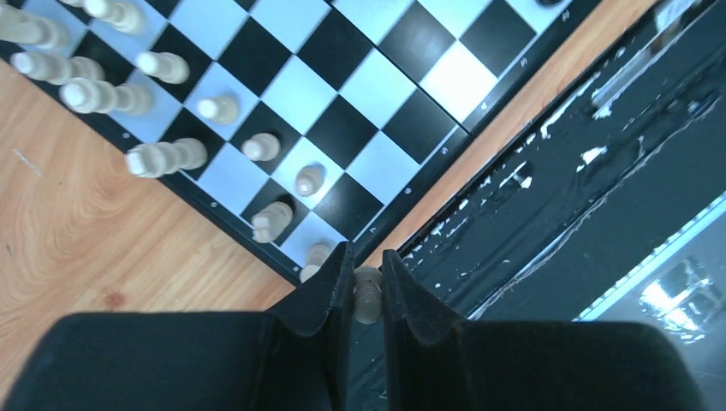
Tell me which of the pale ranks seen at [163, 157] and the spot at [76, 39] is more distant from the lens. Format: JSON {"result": "spot at [76, 39]"}
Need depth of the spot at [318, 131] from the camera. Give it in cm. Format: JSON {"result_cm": 21.3}
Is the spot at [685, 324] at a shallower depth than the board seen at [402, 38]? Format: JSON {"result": false}
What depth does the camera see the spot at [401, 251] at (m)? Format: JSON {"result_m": 0.248}
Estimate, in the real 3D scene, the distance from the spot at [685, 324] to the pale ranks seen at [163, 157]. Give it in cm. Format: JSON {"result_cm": 34.6}
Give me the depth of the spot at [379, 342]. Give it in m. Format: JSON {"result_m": 0.260}
